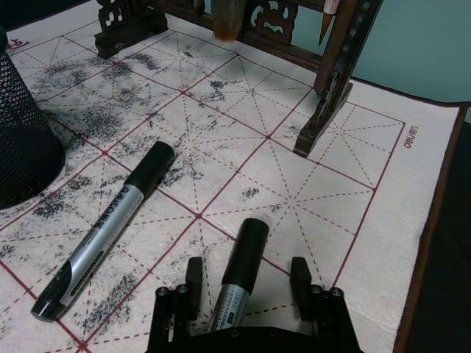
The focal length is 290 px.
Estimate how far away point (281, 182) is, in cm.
23.1
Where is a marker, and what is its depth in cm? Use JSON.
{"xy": [68, 282], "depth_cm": 16.2}
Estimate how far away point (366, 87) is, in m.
0.320
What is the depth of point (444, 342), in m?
0.161
